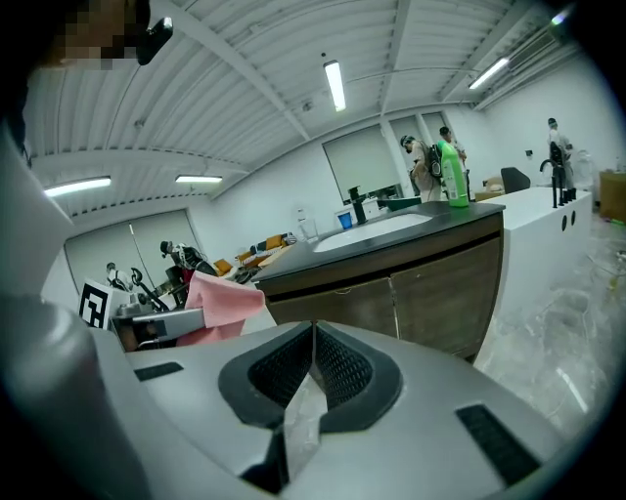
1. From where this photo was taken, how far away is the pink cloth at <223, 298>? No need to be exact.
18 centimeters
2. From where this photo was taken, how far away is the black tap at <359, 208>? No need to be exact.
69 centimeters
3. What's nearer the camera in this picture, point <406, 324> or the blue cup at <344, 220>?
Point <406, 324>
